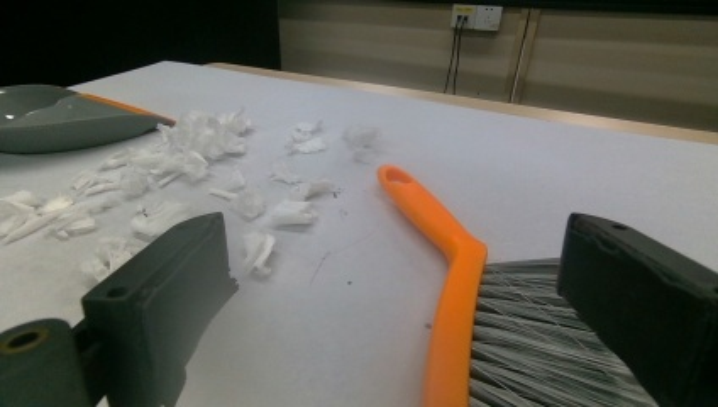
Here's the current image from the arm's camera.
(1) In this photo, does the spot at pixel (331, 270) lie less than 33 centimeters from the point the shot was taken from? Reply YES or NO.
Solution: YES.
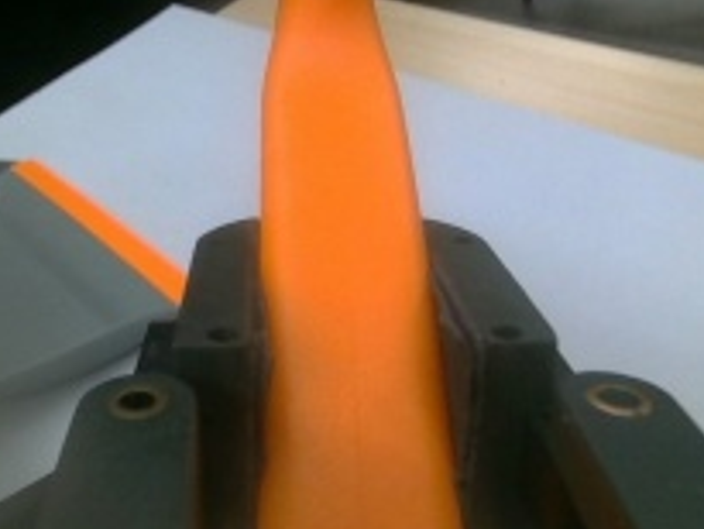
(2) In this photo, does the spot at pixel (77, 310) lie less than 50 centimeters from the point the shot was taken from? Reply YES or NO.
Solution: YES.
